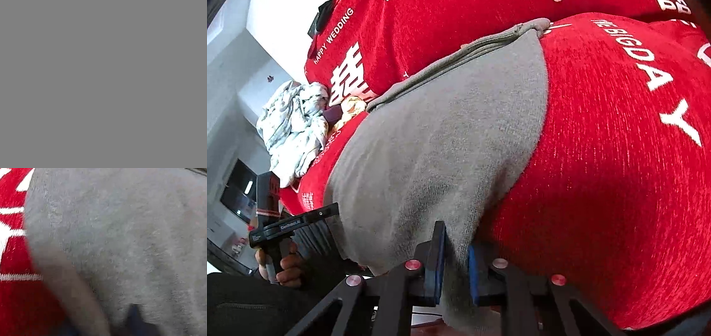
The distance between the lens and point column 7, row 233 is 12.5cm.
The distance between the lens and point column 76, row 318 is 10.2cm.
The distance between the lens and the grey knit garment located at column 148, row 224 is 14.8cm.
